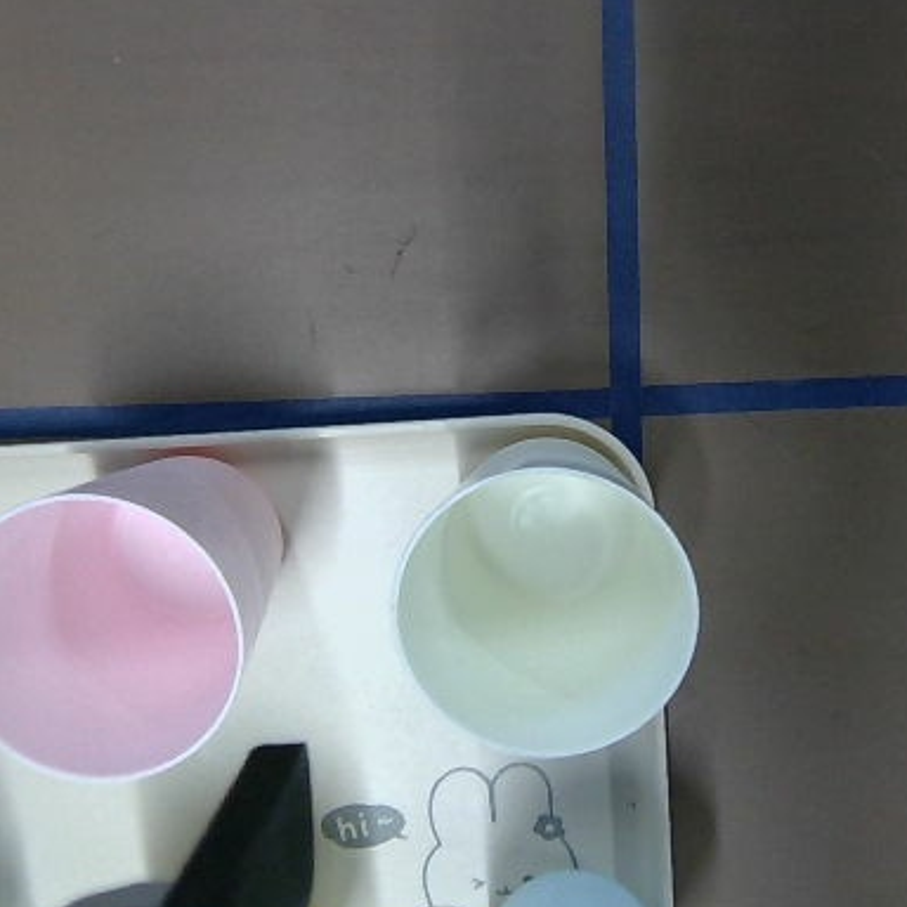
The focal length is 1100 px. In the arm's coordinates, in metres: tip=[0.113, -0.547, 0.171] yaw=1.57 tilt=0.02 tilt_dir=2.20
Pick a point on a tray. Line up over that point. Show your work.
Tray: at (435, 823)
Spot straight below the gripper: (604, 488)
Offset right in the picture ≈ -0.060 m
Offset up in the picture ≈ -0.116 m
Picture right, in the arm's axes = (cos(yaw), sin(yaw)) = (cos(1.57), sin(1.57)) = (0.001, 1.000)
Picture up, in the arm's axes = (-sin(yaw), cos(yaw)) = (-1.000, 0.001)
Move = offset right × picture right + offset up × picture up = -0.060 × (0.001, 1.000) + (-0.116) × (-1.000, 0.001) = (0.116, -0.060) m
Target = tip + move = (0.113, -0.547) + (0.116, -0.060) = (0.229, -0.607) m
Length of the move = √(0.116² + (-0.060)²) = 0.131 m
Lined up before moving (within 0.02 m)? 0.131 ≥ 0.02, so no
